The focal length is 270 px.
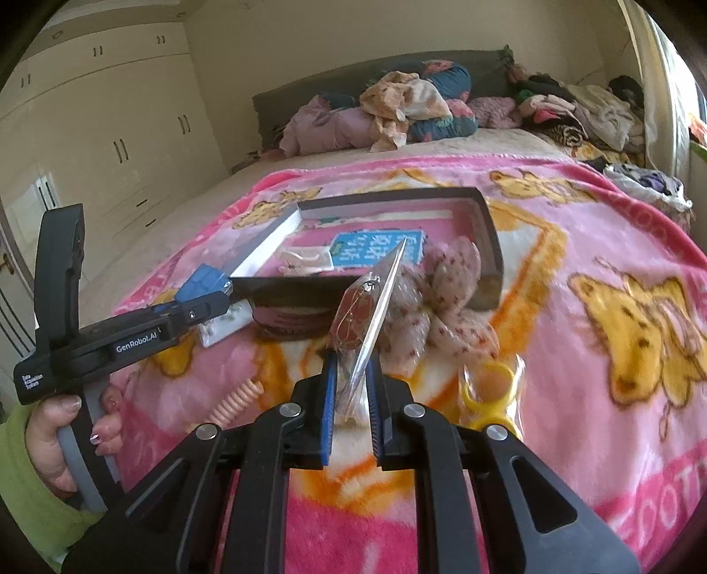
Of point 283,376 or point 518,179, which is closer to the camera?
point 283,376

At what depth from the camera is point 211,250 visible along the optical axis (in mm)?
467

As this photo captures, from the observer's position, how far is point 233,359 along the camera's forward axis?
0.765ft

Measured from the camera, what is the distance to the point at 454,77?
3.141 feet

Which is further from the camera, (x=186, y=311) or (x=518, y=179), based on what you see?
(x=518, y=179)

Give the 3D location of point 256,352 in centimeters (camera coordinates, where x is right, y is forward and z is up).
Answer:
(-8.6, 23.5, -5.7)

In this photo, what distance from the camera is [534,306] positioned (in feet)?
0.644

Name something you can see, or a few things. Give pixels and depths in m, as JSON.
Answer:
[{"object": "pink spotted fabric bow", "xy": [437, 305], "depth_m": 0.191}, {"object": "dark round case", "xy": [291, 320], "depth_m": 0.246}]

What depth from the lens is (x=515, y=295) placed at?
0.703 ft

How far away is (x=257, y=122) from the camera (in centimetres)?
217.8

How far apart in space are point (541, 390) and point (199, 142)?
311.6 centimetres

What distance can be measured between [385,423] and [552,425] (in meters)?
0.134

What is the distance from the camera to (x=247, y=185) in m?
1.099

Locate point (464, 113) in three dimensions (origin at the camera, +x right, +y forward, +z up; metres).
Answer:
(0.497, 0.929, 0.777)

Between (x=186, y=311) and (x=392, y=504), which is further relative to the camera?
(x=186, y=311)

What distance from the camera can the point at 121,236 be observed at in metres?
1.597

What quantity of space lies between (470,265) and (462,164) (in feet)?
1.826

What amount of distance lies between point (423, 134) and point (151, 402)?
1.254 m
